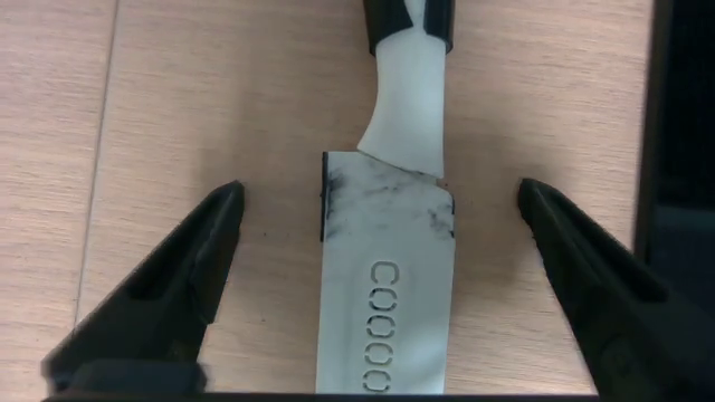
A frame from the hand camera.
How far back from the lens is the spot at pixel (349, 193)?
13 centimeters
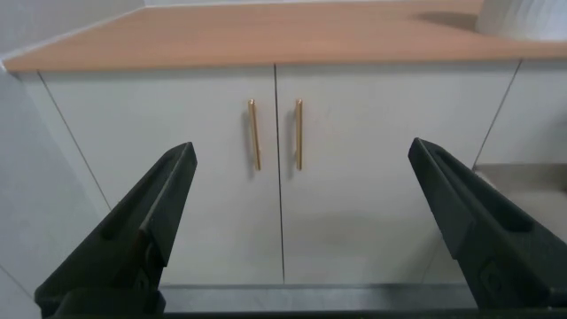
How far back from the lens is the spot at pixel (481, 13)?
51 centimeters
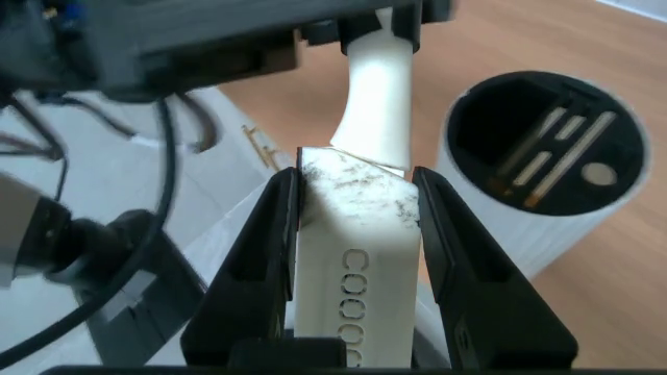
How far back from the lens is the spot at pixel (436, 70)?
63 centimeters
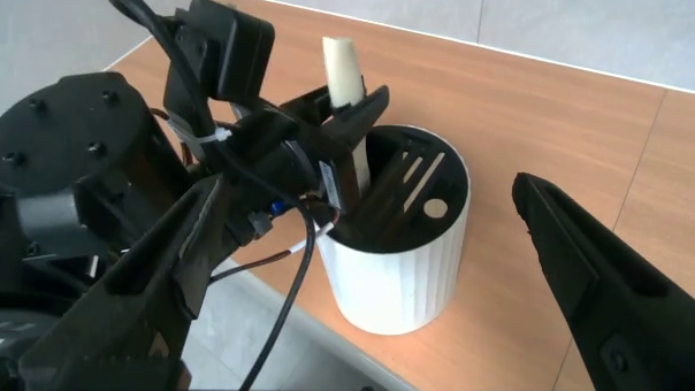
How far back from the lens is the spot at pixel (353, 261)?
34 centimeters
